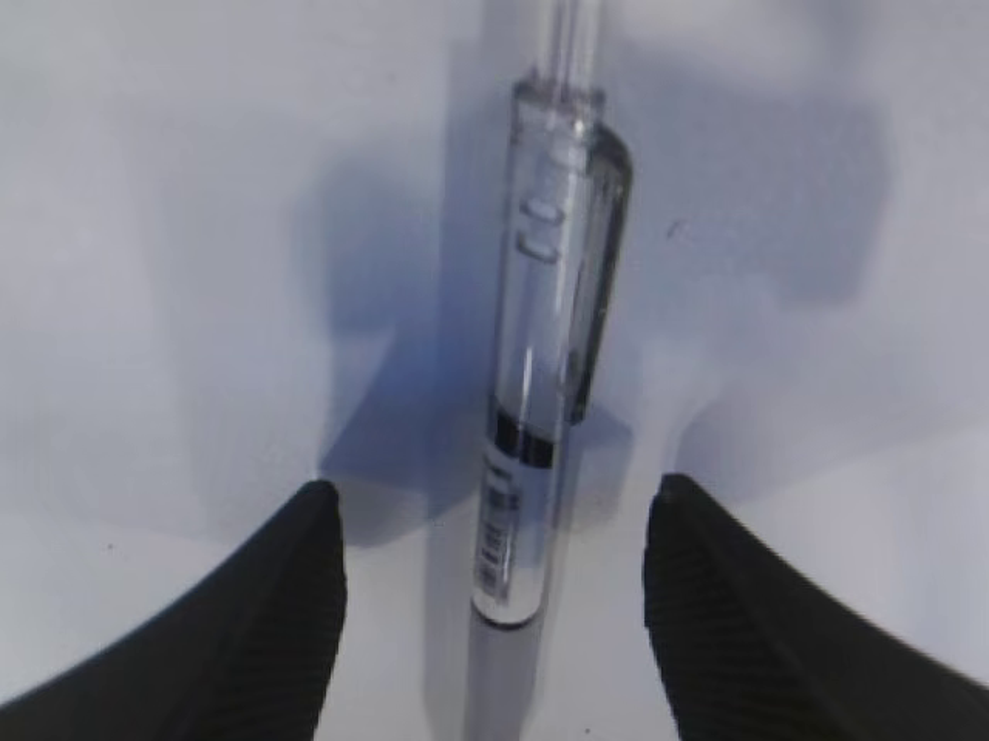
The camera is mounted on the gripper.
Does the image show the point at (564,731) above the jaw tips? Nope
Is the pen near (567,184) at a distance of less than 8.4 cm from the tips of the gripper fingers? Yep
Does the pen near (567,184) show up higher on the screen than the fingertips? Yep
